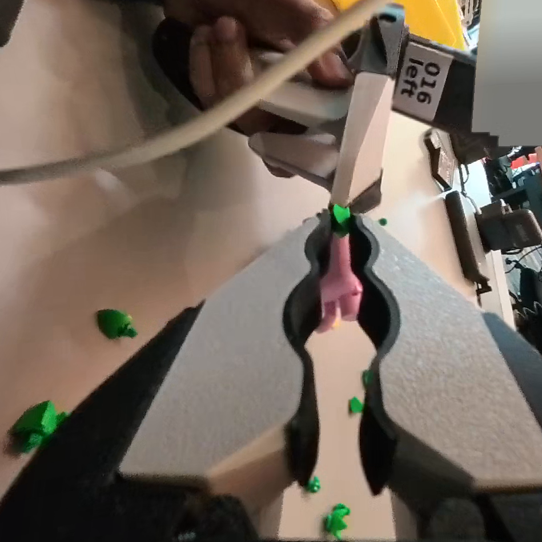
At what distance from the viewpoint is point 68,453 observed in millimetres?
73

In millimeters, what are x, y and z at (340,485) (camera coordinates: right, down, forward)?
(43, 126, 270)

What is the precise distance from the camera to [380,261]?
0.352 feet

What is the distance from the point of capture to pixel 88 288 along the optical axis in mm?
197

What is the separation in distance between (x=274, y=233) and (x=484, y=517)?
250mm

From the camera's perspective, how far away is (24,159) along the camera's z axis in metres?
0.196

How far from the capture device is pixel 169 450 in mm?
71

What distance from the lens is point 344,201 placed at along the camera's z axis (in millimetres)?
152

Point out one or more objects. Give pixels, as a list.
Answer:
- white cable (92, 164)

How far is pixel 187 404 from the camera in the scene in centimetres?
7.8

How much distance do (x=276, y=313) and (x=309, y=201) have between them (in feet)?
0.856

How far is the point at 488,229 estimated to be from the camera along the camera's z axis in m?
0.716

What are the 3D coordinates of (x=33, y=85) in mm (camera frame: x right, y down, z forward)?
(-95, -77, 209)
